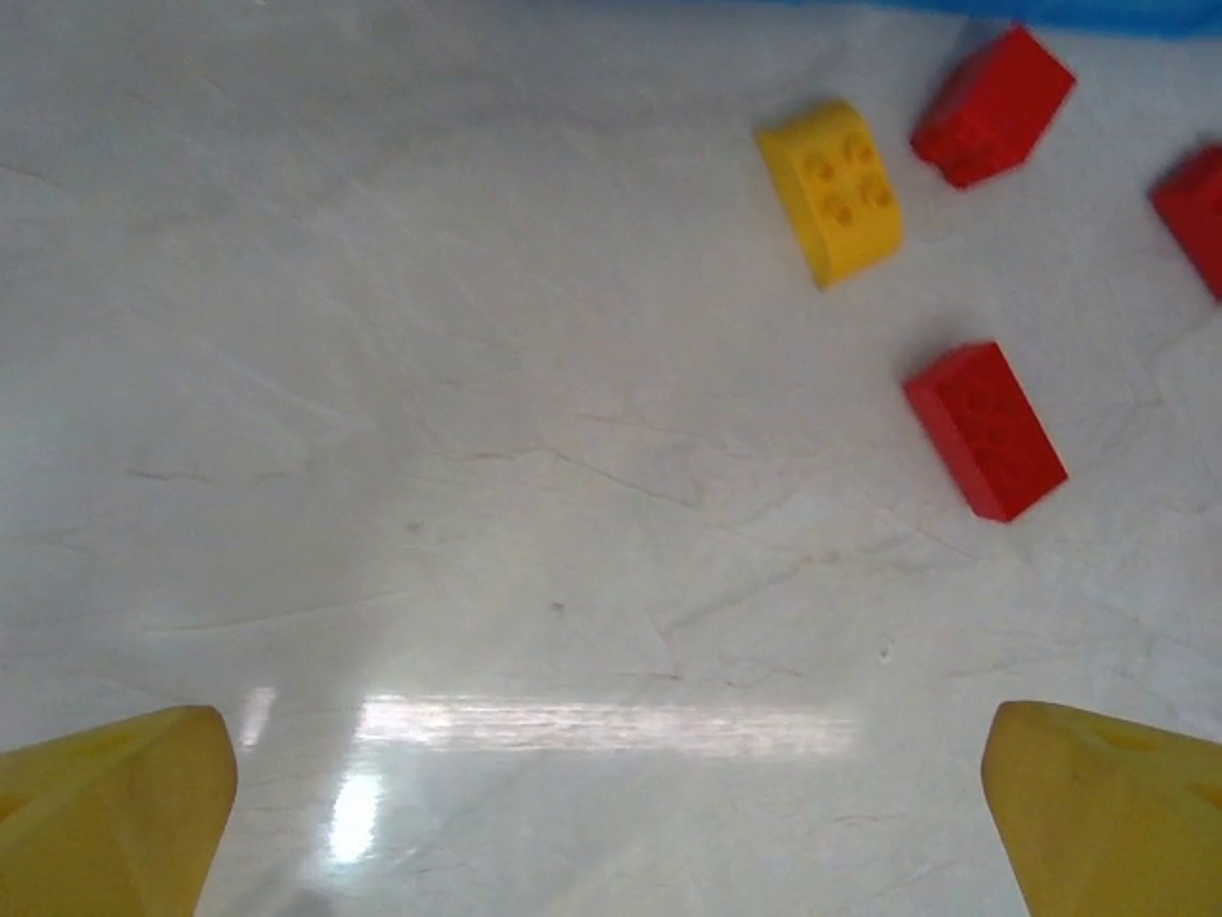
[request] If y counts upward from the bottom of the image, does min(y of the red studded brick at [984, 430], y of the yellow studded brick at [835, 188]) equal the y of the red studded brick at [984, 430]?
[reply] Yes.
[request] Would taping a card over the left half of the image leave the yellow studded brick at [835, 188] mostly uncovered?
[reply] Yes.
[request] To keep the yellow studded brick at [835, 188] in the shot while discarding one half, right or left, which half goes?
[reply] Left.
